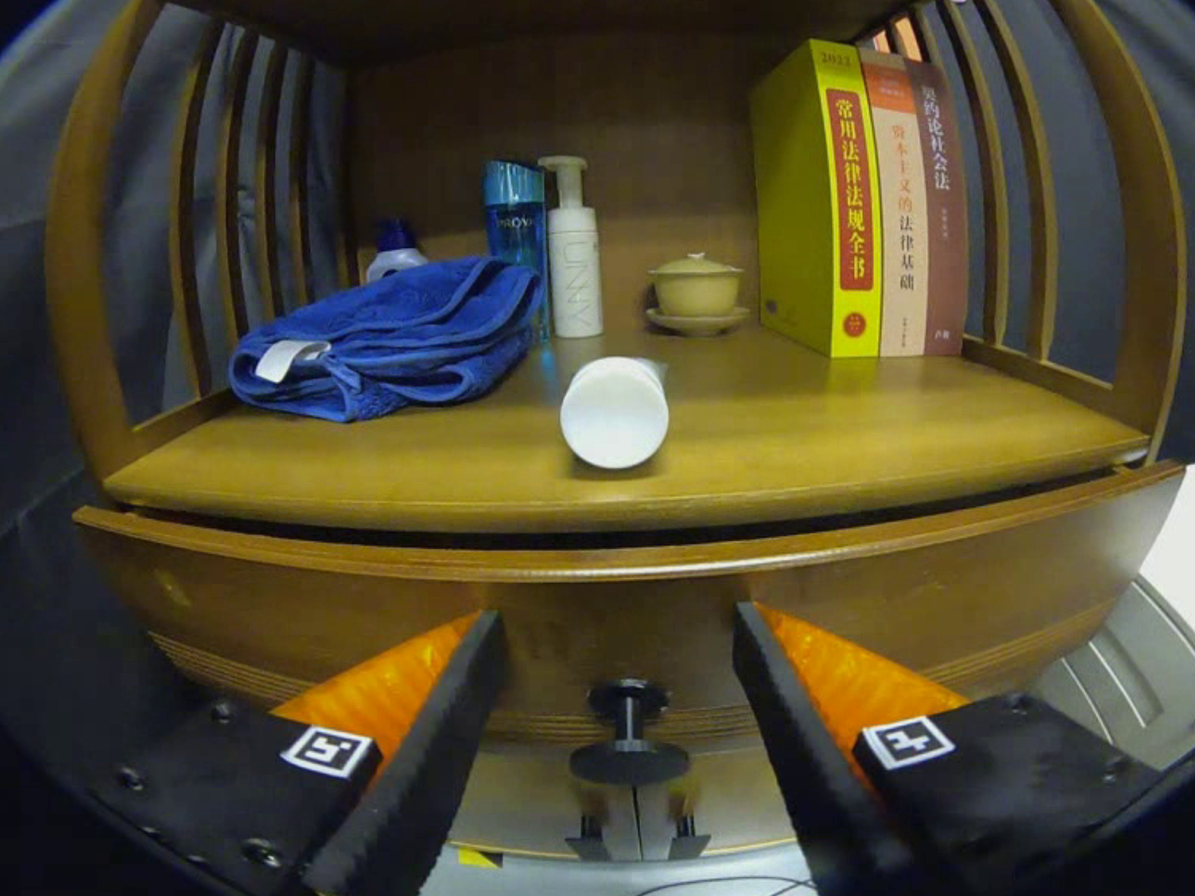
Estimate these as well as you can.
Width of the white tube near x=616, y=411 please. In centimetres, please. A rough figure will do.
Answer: Around 4 cm, I'd say.
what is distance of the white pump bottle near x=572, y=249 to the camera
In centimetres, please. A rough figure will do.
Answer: The depth is 44 cm.
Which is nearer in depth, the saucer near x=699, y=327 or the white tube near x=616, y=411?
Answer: Should be the white tube.
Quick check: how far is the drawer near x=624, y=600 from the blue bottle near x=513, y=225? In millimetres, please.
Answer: That's roughly 385 mm.
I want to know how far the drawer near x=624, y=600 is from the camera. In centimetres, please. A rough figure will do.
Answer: The camera is 13 cm from the drawer near x=624, y=600.
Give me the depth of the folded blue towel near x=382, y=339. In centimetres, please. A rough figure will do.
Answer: About 26 cm.
